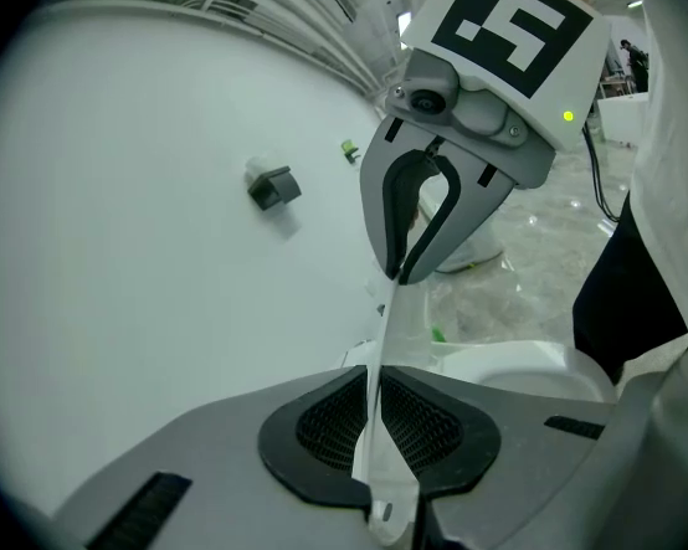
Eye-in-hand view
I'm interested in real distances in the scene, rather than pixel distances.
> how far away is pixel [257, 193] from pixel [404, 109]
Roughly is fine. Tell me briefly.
About 707 millimeters apart.
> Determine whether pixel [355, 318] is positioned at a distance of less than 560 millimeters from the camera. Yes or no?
No.
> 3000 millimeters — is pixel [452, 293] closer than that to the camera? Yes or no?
Yes.
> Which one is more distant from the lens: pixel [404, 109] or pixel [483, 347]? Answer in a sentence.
Pixel [483, 347], it's more distant.
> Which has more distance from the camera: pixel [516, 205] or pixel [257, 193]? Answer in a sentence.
I think pixel [516, 205].
